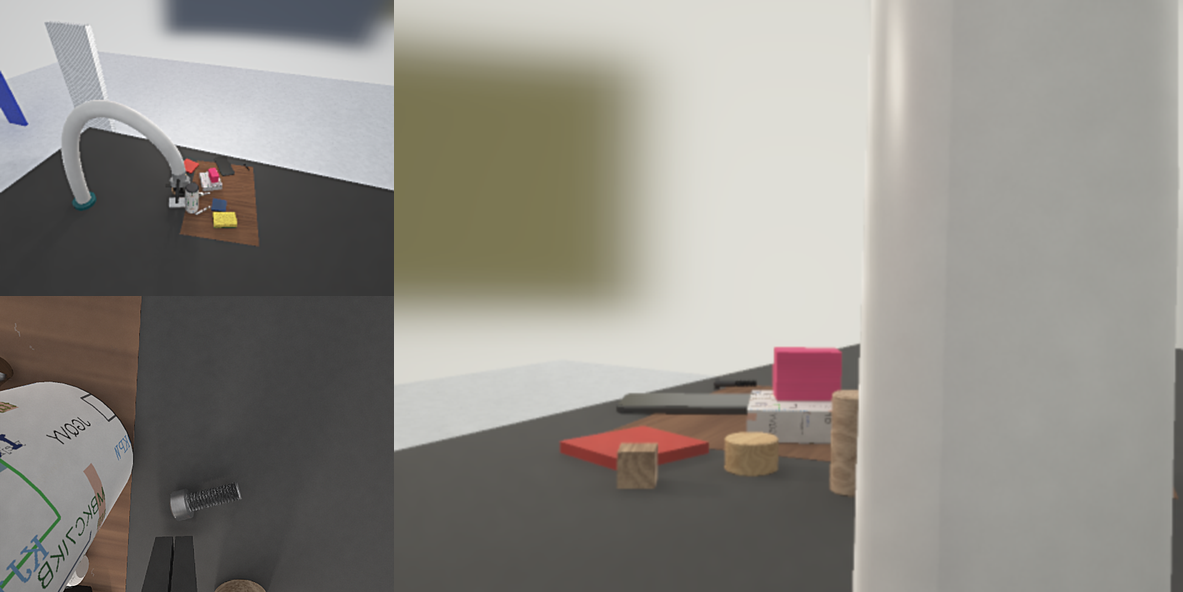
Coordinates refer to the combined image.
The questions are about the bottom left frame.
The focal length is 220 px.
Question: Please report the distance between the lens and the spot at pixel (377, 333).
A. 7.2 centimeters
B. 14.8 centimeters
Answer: A

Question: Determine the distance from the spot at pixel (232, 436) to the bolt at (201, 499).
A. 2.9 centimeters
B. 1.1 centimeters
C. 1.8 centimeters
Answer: A

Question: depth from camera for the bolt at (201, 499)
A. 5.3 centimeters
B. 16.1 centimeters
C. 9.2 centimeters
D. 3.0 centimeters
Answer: C

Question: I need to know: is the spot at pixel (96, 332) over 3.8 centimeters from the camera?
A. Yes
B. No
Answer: A

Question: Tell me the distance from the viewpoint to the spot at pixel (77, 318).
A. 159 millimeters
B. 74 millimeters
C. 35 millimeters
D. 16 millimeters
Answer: B

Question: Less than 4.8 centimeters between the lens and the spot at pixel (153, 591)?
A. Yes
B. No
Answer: B

